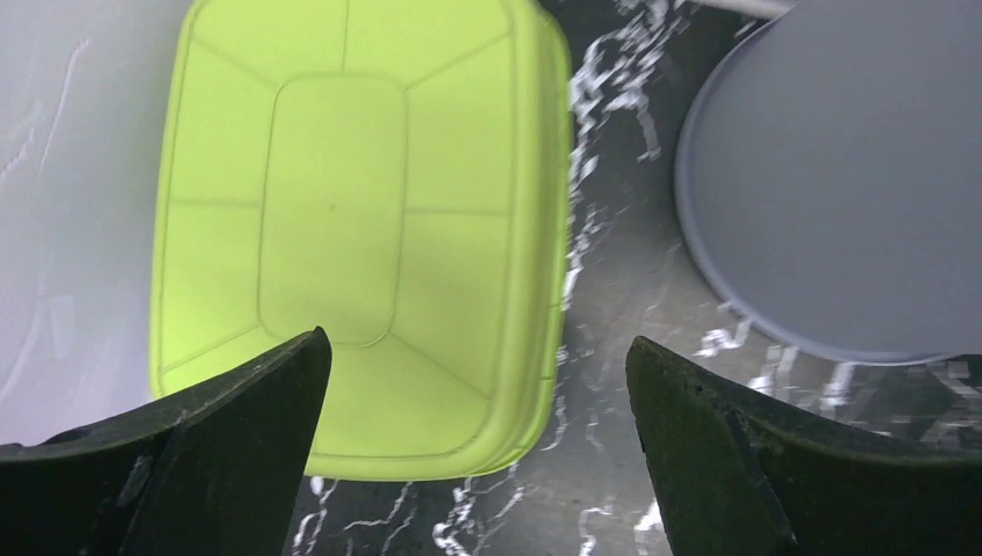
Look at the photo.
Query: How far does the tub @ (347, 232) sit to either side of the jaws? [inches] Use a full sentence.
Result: For the fingers to line up with the tub @ (347, 232), the hand should shift 3 in left.
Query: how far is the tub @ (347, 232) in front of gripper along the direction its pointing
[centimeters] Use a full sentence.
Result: Moving straight along its axis, the tool tip reaches the level of the tub @ (347, 232) after 13 cm.
